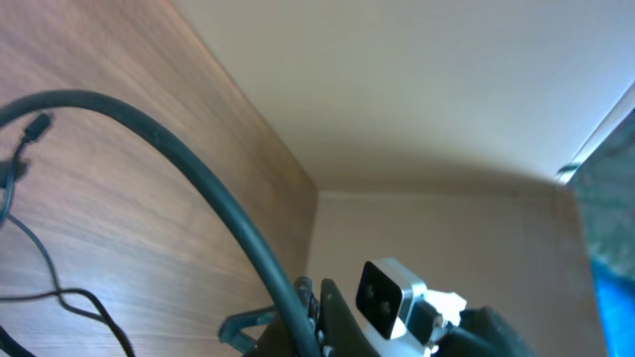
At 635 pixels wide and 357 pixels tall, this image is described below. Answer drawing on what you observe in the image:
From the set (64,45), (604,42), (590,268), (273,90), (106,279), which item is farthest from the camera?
(590,268)

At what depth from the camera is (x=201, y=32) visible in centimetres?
58.3

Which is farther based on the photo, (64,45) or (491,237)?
(491,237)

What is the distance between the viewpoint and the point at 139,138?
18.87 inches

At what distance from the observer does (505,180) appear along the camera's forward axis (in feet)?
2.986

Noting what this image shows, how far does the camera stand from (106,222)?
43.4 centimetres

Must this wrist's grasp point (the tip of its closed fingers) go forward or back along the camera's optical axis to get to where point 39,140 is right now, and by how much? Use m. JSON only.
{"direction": "forward", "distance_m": 0.266}

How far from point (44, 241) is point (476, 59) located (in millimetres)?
678

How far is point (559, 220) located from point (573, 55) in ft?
1.793

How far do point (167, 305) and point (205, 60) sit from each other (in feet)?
1.464

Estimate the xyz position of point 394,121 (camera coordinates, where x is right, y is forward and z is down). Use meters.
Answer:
(0.175, 0.738, -0.133)

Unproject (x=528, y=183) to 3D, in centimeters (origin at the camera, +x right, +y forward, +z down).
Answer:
(60.2, 91.4, 1.3)

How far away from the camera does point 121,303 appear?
452 mm

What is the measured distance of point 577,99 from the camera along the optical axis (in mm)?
604

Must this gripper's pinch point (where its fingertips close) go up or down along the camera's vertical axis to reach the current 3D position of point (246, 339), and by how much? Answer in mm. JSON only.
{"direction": "down", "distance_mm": 77}

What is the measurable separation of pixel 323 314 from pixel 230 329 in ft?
0.572

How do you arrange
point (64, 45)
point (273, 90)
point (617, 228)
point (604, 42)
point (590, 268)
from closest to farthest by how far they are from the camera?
point (64, 45) < point (604, 42) < point (273, 90) < point (590, 268) < point (617, 228)

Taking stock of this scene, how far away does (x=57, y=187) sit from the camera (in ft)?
1.236

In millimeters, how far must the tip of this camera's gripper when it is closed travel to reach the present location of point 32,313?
426

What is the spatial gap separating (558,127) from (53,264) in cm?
90.6

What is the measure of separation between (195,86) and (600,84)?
2.392ft

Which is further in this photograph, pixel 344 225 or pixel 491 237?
pixel 344 225

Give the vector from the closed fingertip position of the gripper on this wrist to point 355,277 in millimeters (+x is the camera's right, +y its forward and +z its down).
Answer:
(117, 900, 270)

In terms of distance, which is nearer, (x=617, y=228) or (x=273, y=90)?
(x=273, y=90)

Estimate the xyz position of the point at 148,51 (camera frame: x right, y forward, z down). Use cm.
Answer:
(-26.3, 49.4, -19.9)

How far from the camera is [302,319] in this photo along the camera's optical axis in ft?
0.215

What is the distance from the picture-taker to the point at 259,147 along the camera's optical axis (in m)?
0.790
